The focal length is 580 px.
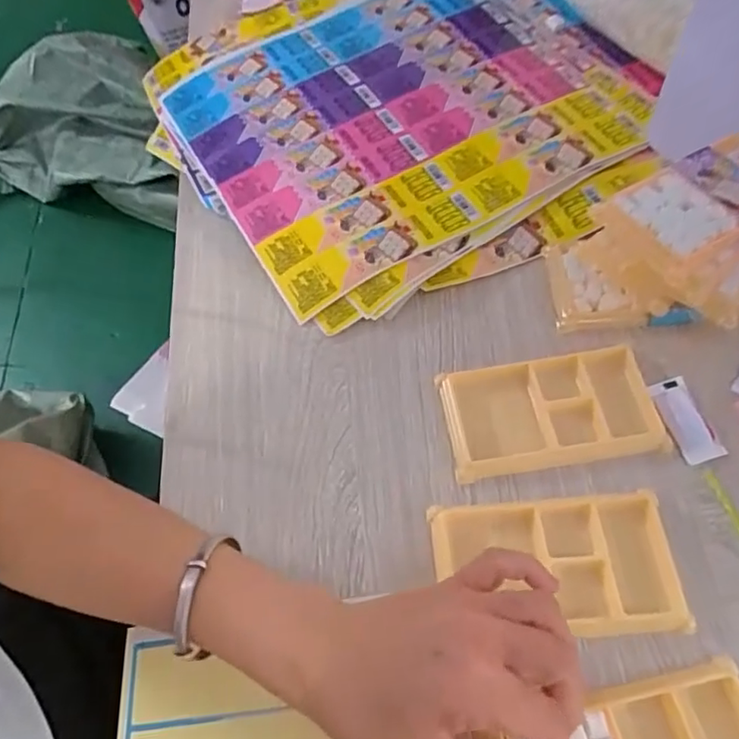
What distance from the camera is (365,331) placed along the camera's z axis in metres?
0.434

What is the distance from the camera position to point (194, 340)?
1.507 ft

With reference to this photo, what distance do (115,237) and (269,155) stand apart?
3.764ft

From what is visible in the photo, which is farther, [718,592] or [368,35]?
[368,35]

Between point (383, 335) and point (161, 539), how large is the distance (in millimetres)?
210

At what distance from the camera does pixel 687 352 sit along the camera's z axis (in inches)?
16.41

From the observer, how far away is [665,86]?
1.546 ft

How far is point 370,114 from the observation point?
0.544 metres

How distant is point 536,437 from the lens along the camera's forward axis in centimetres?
38.2

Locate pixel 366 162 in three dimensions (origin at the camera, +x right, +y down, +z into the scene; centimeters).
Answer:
(-0.2, -18.3, 51.5)

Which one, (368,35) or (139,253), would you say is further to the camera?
(139,253)

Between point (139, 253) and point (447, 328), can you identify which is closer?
point (447, 328)

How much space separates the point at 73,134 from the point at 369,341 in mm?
1426

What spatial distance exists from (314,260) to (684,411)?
0.942ft

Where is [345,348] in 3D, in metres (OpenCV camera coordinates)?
(-0.018, -0.015, 0.429)

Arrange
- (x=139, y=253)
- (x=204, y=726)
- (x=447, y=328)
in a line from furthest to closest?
(x=139, y=253), (x=447, y=328), (x=204, y=726)

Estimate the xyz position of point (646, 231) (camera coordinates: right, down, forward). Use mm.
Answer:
(182, -91, 383)

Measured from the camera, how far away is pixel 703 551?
1.125ft

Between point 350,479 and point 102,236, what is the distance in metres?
1.401

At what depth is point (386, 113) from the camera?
53.7 centimetres

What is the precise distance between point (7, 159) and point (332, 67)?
4.553 feet

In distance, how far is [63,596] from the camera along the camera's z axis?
305mm

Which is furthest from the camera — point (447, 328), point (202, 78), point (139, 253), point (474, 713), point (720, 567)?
point (139, 253)
